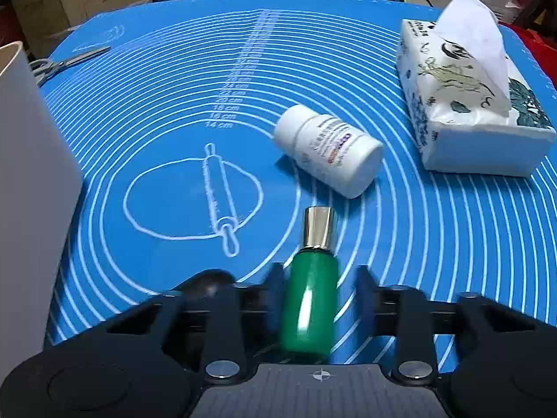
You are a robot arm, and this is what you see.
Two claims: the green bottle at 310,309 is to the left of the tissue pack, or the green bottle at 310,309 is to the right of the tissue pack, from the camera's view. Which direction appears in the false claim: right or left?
right
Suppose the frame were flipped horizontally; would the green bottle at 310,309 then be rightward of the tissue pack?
yes
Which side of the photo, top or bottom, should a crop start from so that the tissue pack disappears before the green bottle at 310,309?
top
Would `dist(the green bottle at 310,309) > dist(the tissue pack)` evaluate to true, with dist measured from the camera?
no
